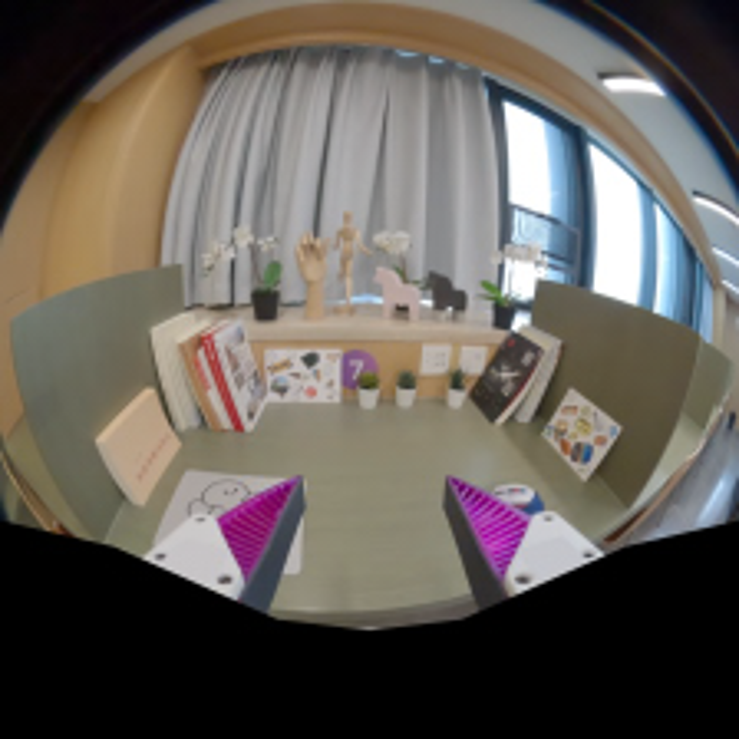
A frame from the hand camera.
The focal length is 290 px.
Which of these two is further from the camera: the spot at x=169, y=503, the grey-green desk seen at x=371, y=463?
grey-green desk seen at x=371, y=463

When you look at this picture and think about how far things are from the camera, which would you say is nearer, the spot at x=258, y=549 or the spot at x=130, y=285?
spot at x=258, y=549

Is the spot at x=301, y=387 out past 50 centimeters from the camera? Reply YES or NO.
YES

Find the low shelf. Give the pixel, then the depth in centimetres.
x=371, y=334, 76.5 centimeters

